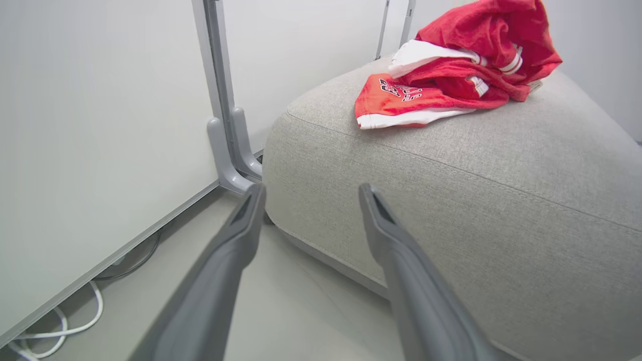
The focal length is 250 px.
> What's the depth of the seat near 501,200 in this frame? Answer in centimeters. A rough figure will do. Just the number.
25
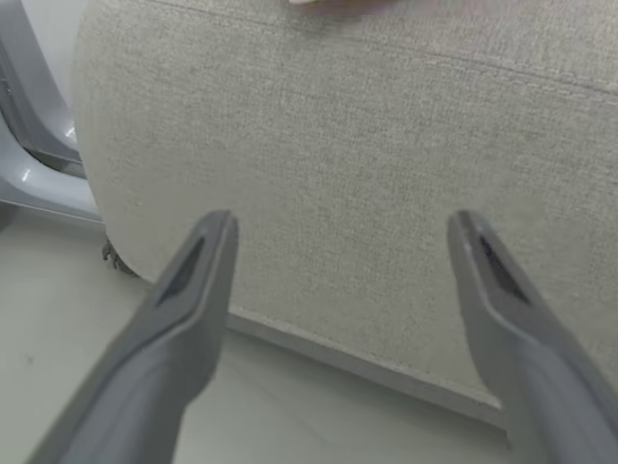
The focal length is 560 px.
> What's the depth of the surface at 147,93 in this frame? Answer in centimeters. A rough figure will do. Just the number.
32
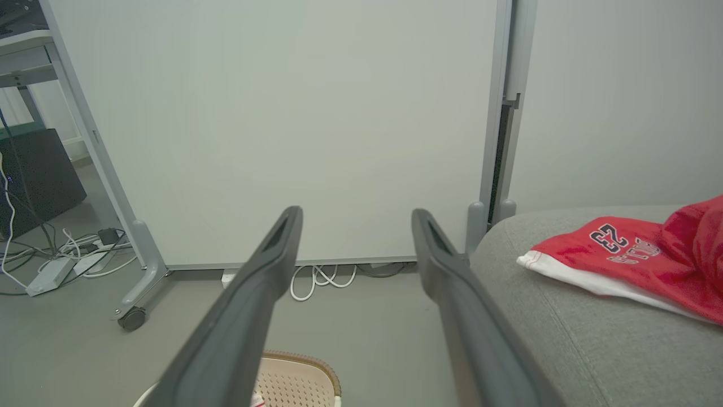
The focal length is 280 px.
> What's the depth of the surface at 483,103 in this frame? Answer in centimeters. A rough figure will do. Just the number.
60
